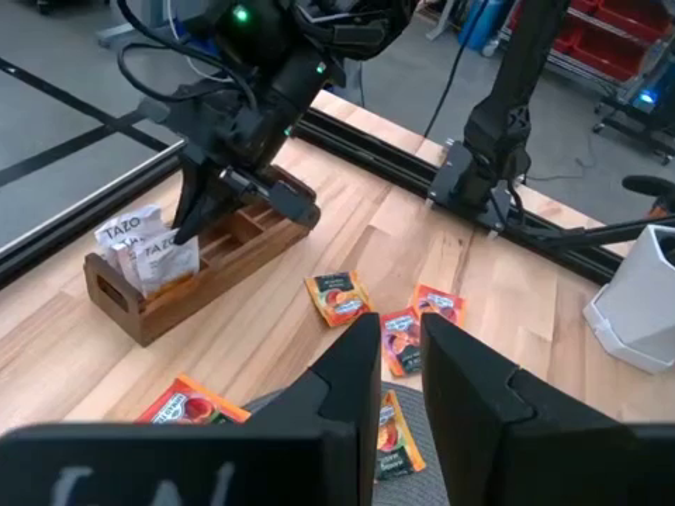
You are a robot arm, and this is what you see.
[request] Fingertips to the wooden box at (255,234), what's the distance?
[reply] 16 inches
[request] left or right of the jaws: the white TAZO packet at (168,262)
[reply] left
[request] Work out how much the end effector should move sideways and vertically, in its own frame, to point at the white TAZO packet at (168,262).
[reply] 8 inches left and 4 inches down
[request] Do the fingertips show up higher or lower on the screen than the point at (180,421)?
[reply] higher
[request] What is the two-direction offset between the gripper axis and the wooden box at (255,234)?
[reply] 5 inches left and 4 inches down
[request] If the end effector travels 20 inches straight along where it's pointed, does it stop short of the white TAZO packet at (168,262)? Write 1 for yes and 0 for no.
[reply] 0
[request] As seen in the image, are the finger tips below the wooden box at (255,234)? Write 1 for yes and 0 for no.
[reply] 1
